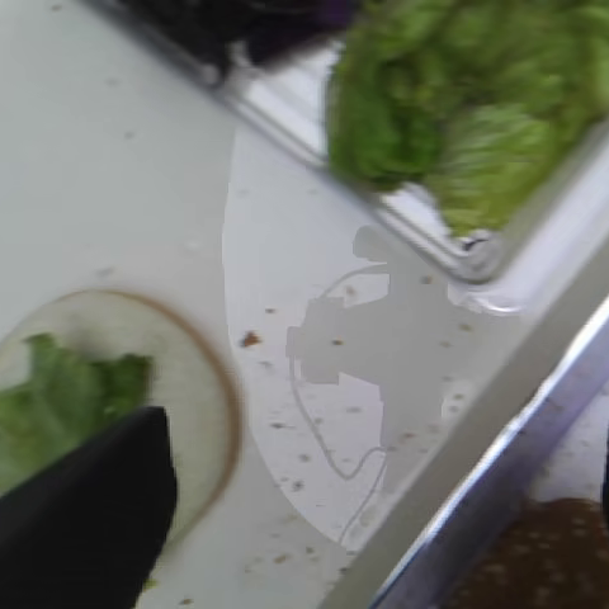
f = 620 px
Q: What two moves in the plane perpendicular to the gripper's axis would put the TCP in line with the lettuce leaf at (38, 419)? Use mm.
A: left by 113 millimeters and down by 40 millimeters
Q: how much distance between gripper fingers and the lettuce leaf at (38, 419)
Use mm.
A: 140 millimeters
